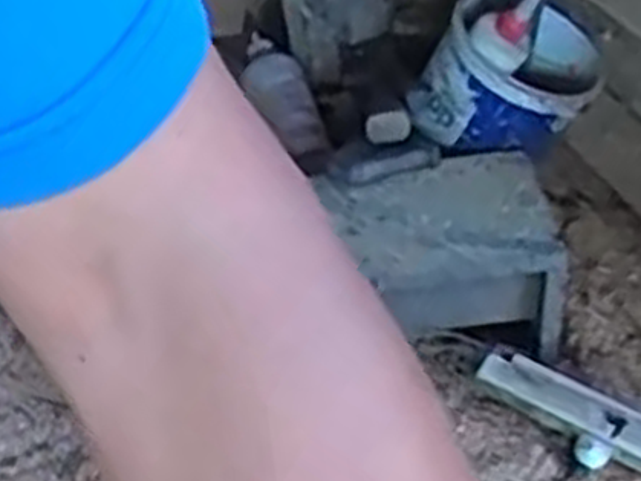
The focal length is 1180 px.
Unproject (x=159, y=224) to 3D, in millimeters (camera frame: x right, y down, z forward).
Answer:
(-33, -3, 245)

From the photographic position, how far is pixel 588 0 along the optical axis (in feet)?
4.988

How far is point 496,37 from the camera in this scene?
1.378 m

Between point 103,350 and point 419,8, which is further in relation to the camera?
point 419,8

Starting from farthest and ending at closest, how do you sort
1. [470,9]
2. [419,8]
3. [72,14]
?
[419,8] → [470,9] → [72,14]

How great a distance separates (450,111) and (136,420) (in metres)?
1.191

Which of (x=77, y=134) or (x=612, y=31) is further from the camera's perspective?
(x=612, y=31)

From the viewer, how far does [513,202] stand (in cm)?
131.1

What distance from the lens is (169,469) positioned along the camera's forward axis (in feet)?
0.861

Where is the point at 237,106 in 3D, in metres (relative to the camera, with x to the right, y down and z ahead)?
(-0.018, -0.029, 0.260)

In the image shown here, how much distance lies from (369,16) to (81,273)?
1.553 m

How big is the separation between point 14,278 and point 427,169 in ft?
3.685

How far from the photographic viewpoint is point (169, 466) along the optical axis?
0.262 meters

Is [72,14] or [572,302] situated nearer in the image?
[72,14]

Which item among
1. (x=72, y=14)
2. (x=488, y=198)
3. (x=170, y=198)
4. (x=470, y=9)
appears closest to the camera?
(x=72, y=14)

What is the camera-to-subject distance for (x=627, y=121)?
151.1 centimetres

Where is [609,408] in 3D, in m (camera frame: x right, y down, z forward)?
(0.288, 0.167, 1.186)

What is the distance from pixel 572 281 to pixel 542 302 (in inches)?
5.58

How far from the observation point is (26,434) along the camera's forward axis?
1.300 m

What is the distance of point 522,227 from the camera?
1279mm

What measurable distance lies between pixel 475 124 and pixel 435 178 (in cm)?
10.0

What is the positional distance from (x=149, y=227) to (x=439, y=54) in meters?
1.257

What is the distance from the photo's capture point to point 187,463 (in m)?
0.260
